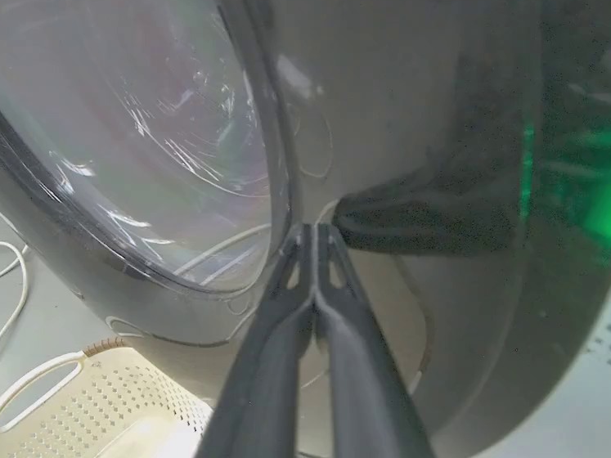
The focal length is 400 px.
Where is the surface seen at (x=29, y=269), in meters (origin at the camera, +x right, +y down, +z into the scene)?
(-0.528, 0.077, 0.758)

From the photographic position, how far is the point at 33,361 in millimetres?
621

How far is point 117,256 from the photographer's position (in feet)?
1.034

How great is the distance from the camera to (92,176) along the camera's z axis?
1.056 ft

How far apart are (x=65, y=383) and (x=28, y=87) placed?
13.09 inches

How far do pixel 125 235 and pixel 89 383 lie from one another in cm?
26.2

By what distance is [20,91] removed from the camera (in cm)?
29.2

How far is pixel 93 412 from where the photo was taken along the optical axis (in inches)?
19.59

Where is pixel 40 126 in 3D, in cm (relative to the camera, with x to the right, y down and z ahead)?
(-20.8, -8.1, 30.8)

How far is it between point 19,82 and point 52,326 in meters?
0.511

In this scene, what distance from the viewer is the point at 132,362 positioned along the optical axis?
48.4 cm

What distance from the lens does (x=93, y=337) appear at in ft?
2.113

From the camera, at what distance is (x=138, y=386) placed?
0.521 m

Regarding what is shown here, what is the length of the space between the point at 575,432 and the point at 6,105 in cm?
40.9

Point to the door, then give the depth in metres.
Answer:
[30,167], 0.324 metres
